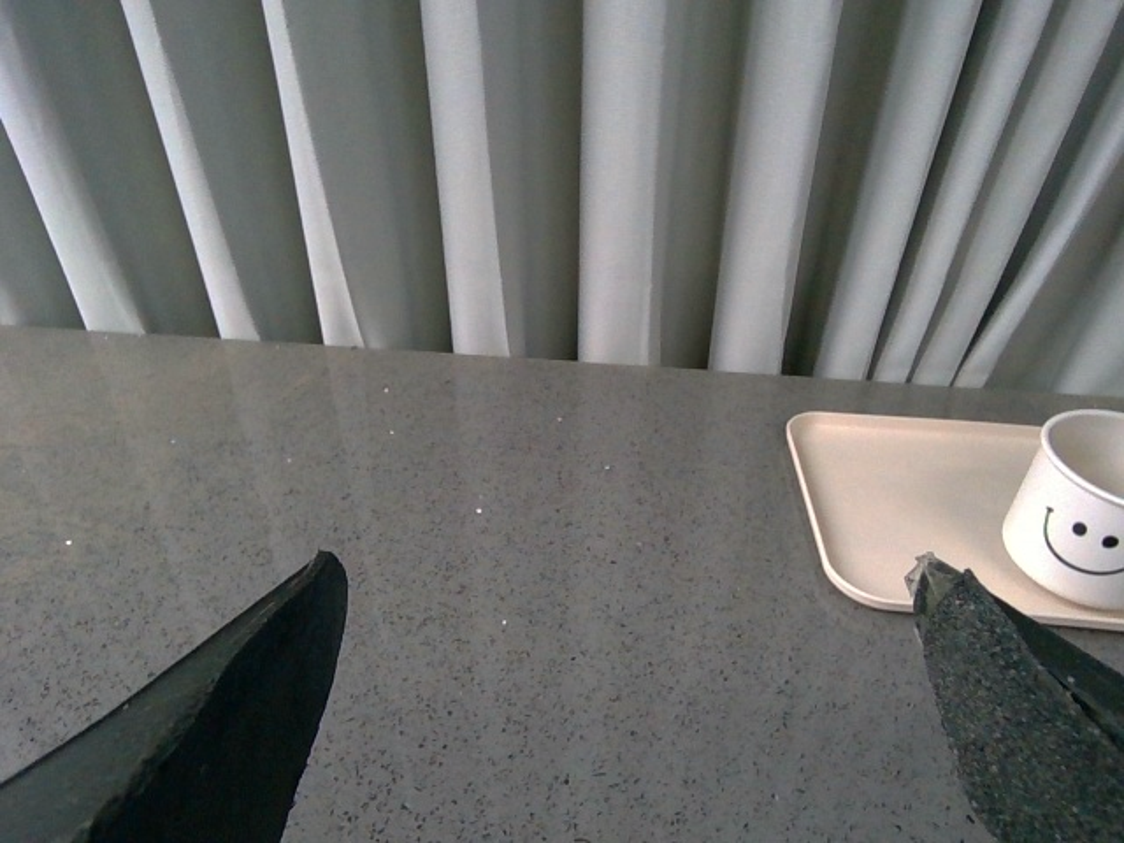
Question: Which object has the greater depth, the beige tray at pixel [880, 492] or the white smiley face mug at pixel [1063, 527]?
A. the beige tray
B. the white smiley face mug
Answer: A. the beige tray

